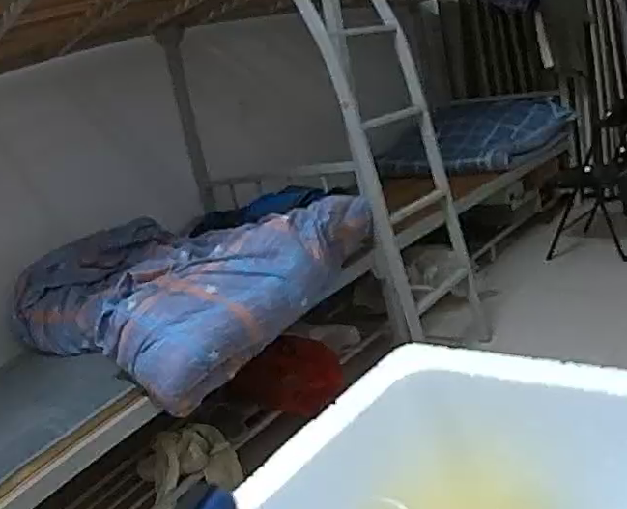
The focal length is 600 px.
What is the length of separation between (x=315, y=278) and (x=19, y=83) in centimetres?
147.4

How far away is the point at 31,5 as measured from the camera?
134.4cm

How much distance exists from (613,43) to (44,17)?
3013mm

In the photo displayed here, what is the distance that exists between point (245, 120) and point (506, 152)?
131.3cm

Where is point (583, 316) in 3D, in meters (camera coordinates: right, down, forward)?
(1.028, 0.231, 2.096)

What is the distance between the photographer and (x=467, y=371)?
0.865 feet

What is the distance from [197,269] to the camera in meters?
1.511

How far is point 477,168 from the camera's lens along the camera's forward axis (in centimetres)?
288.4

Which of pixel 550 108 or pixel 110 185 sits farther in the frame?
pixel 550 108

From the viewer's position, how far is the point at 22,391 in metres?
1.638

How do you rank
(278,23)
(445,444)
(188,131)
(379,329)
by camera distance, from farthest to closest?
(278,23)
(188,131)
(379,329)
(445,444)

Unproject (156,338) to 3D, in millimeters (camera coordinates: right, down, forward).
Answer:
(-370, 181, 1330)

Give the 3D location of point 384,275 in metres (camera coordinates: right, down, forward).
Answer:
(0.245, 0.073, 2.023)

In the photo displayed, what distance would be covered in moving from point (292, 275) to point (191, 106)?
141.6cm

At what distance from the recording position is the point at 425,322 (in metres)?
2.395

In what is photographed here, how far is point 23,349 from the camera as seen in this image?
6.694ft

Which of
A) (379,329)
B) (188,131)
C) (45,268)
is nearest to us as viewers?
(45,268)

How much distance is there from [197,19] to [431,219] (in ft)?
4.497

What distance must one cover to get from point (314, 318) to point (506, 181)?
1.156 m

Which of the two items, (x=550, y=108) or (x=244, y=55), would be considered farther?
(x=550, y=108)

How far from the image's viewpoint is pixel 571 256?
268.0 cm

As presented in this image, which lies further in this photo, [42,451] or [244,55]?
[244,55]

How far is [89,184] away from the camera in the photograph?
7.490ft
